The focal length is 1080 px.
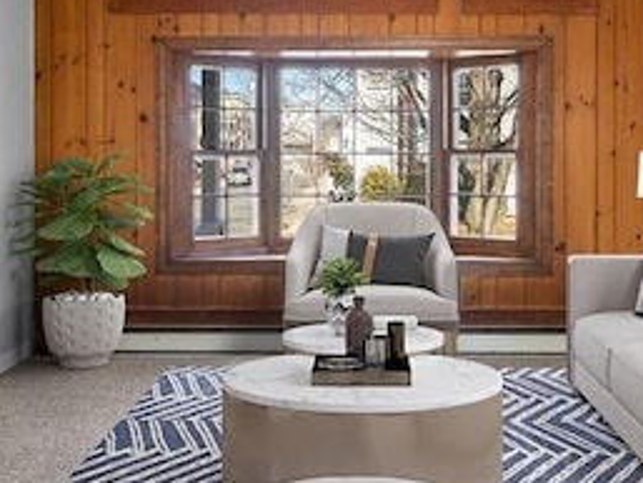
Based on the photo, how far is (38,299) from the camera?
6.39 m

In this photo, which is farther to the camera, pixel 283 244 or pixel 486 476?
pixel 283 244

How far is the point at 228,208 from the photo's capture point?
21.9 feet

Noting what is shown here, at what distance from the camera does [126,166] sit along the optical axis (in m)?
6.32

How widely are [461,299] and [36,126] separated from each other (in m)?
2.70

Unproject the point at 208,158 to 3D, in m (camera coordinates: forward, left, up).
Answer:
(6.60, 0.69, 0.51)

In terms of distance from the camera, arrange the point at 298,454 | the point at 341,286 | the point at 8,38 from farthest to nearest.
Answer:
the point at 8,38 > the point at 341,286 > the point at 298,454

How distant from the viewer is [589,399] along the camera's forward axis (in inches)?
188

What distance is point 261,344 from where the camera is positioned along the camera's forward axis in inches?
251

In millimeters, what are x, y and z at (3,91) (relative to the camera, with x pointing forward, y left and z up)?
(5836, 1718, 817)

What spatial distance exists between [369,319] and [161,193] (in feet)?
9.42

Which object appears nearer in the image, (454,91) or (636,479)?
(636,479)

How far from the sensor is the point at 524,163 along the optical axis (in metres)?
6.39

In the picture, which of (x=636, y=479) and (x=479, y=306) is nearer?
(x=636, y=479)

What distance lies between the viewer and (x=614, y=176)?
20.5 feet

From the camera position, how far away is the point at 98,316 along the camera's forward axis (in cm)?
583

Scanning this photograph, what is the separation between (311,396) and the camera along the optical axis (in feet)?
11.2

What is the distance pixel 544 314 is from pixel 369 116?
160 cm

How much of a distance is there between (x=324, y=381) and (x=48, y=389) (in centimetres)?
227

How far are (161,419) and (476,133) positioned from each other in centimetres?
283

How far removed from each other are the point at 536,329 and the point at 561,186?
0.85 m

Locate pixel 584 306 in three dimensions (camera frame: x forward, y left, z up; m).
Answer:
(5.03, -1.23, -0.30)

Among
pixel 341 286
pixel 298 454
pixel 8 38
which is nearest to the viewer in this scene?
pixel 298 454
